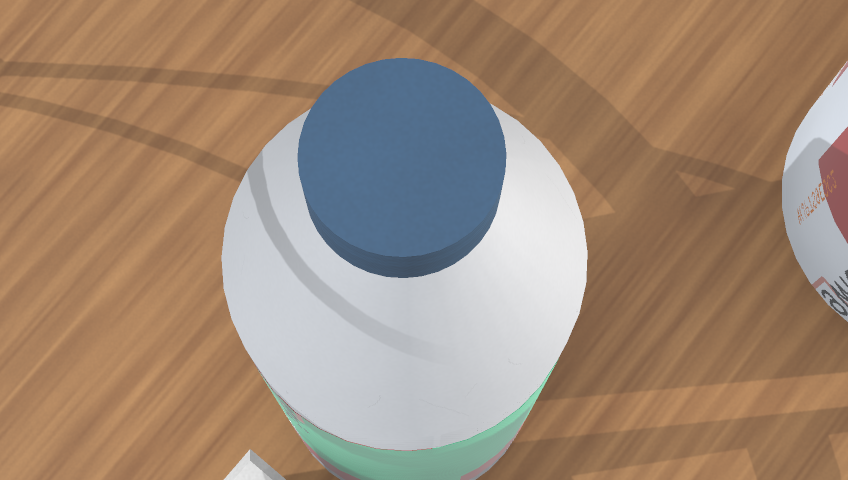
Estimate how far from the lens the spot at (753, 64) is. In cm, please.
It's roughly 41.8 centimetres from the lens.
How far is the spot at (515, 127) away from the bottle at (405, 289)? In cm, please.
I get 5.2 centimetres.
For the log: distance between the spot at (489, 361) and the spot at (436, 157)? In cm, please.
Roughly 5.1 centimetres in a straight line.
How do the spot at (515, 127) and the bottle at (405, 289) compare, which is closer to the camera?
It looks like the bottle at (405, 289) is nearer.
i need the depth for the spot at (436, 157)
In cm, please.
The camera is 20.9 centimetres from the spot at (436, 157).
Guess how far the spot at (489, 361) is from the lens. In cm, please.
It's about 24.7 centimetres away.
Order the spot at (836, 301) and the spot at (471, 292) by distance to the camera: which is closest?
It looks like the spot at (471, 292) is nearer.
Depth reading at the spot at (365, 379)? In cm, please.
Roughly 24.6 centimetres from the viewpoint.
